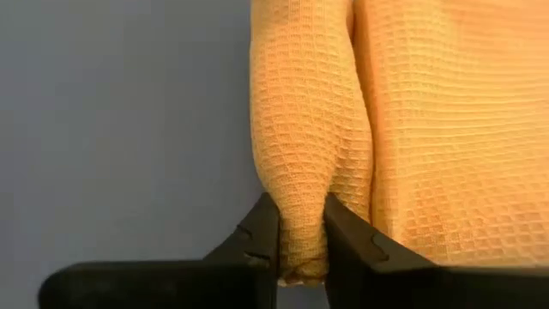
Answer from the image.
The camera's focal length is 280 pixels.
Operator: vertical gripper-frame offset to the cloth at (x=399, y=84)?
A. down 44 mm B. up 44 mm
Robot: B.
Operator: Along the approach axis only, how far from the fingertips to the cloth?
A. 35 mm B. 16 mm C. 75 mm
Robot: B.
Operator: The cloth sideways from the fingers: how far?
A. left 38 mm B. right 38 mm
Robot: B.
